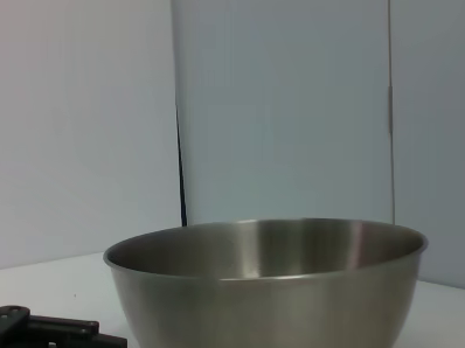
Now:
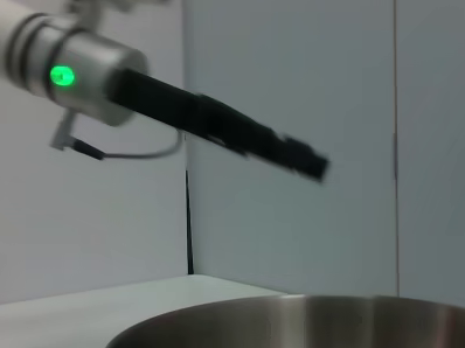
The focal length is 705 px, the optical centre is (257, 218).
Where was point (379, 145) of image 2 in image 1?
[373, 100]
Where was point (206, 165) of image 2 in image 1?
[198, 126]
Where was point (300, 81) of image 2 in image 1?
[292, 36]
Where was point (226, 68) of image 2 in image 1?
[216, 25]
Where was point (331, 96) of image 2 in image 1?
[324, 50]
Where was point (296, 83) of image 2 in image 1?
[288, 38]
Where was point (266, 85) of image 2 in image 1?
[258, 42]
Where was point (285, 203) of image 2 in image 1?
[279, 163]
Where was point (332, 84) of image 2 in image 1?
[325, 38]
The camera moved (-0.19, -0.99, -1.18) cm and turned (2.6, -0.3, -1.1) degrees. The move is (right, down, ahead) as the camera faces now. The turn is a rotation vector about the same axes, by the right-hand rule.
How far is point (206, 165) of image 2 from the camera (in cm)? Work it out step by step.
In image 1: (198, 126)
Lens distortion: small
Without the rotation = (198, 126) rotated by (-2.6, 0.3, 1.1) degrees = (203, 157)
Shift in y = 157 - 165 = -8 px, too small to triangulate
Depth by eye ≈ 99.0 cm
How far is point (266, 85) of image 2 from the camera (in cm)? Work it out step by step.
In image 1: (258, 42)
Lens distortion: small
Without the rotation = (258, 42) rotated by (-2.6, 0.3, 1.1) degrees = (265, 76)
Shift in y = 76 - 85 = -9 px, too small to triangulate
Depth by eye ≈ 87.5 cm
